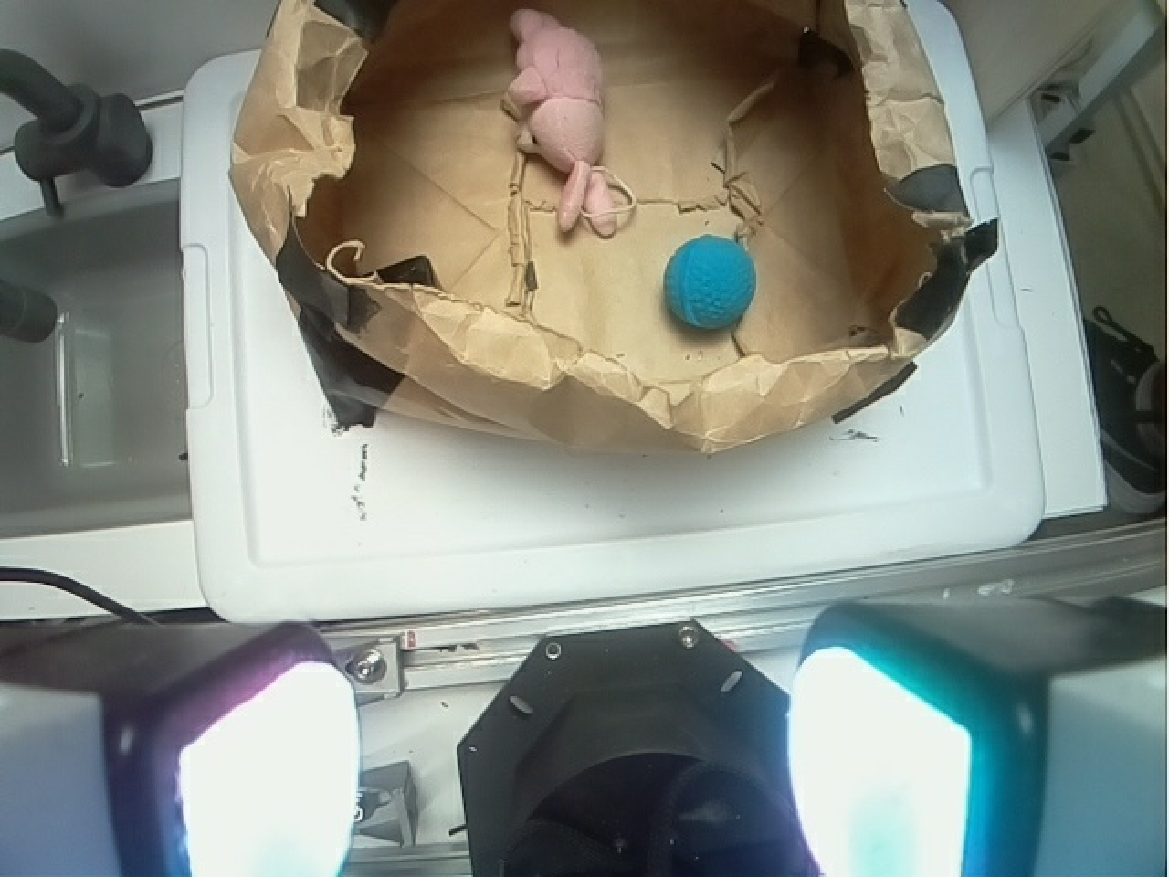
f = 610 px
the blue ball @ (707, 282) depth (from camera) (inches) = 10.3
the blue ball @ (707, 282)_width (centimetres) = 4.0
